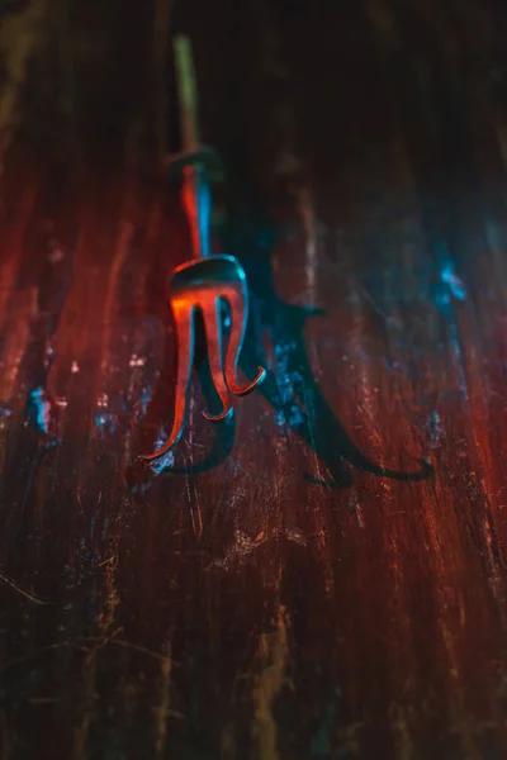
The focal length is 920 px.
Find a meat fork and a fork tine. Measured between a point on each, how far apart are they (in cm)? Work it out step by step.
Meat fork: pixel (202, 271), depth ≈ 30.8 cm
Fork tine: pixel (181, 375), depth ≈ 29.8 cm
Gap in the image plane ≈ 3.5 cm
Depth gap = 30.8 - 29.8 = 1.0 cm
Straight-line distance = sqrt(gap in the image plane^2 + depth gap^2) = sqrt(3.5^2 + 1.0^2) = 3.6 cm
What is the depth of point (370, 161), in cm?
36.2
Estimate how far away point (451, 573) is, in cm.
26.7
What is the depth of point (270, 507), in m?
0.282
